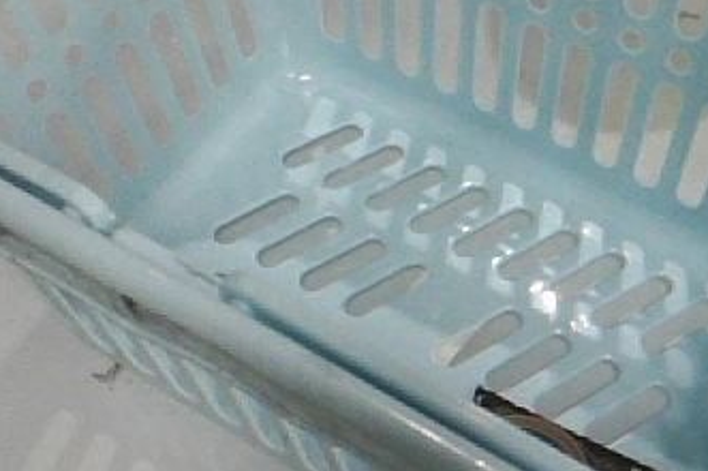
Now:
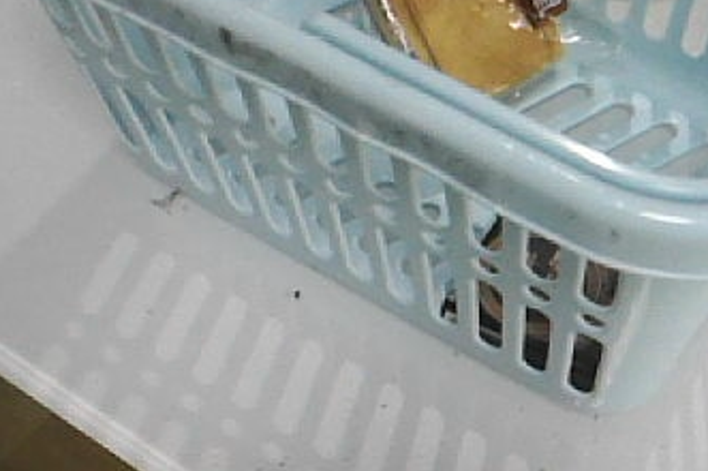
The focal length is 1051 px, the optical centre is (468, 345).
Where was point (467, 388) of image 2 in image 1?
out of view
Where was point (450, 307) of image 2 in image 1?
out of view
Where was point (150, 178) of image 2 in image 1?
[91, 351]
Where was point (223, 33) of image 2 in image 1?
[126, 300]
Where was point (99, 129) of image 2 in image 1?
[37, 291]
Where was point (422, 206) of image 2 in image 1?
hidden
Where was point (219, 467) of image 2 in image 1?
out of view
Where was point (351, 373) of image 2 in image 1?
out of view
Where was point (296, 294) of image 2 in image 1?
out of view
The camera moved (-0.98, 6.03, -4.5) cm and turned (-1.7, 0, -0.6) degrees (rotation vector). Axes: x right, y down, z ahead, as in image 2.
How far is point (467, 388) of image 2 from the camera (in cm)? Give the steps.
Same point in image 1: out of view, so can't triangulate
Depth by eye ≈ 42.1 cm
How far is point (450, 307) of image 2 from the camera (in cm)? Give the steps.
Same point in image 1: out of view, so can't triangulate
Depth by eye ≈ 40.2 cm
